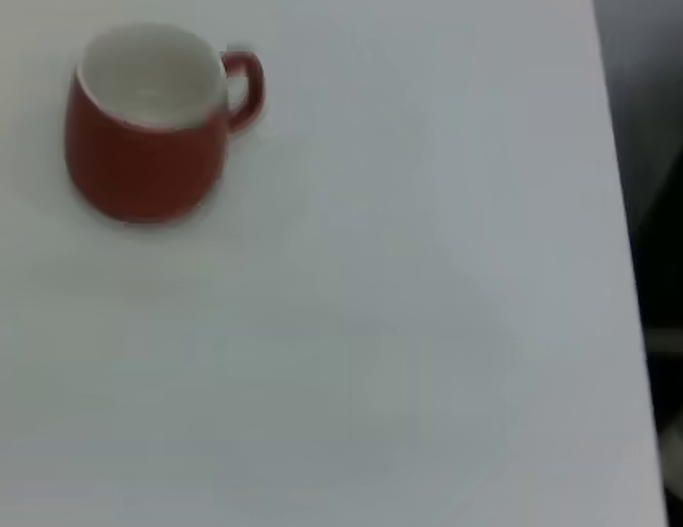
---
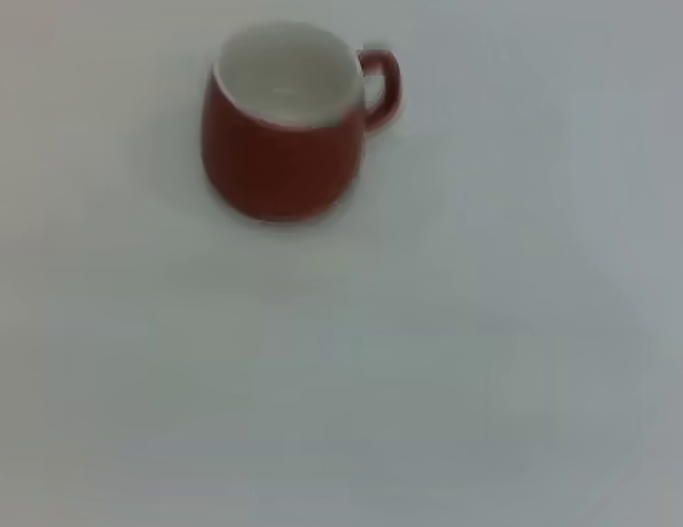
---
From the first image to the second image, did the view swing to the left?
yes
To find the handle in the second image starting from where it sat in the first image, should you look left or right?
right
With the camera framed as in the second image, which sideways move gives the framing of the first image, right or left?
right
